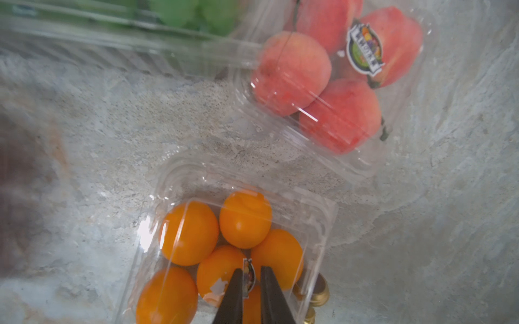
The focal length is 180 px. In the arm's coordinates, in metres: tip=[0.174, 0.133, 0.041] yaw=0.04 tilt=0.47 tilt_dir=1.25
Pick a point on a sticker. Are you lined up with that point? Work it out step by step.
Sticker: pixel (363, 42)
Spot straight below the gripper: (251, 271)
Error right in the picture ~ 0.059 m
Error up in the picture ~ 0.116 m
Picture right, in the arm's axes = (cos(yaw), sin(yaw)) = (cos(0.04), sin(0.04)) = (0.999, 0.040)
Picture up, in the arm's axes = (-sin(yaw), cos(yaw)) = (-0.040, 0.999)
Move = error right * picture right + error up * picture up = 0.059 * (0.999, 0.040) + 0.116 * (-0.040, 0.999) = (0.054, 0.118) m
New position = tip + move = (0.174, 0.133) + (0.054, 0.118) = (0.228, 0.251) m
Distance to move = sqrt(0.054**2 + 0.118**2) = 0.130 m
Lined up (within 0.02 m)? 0.130 >= 0.02, so no
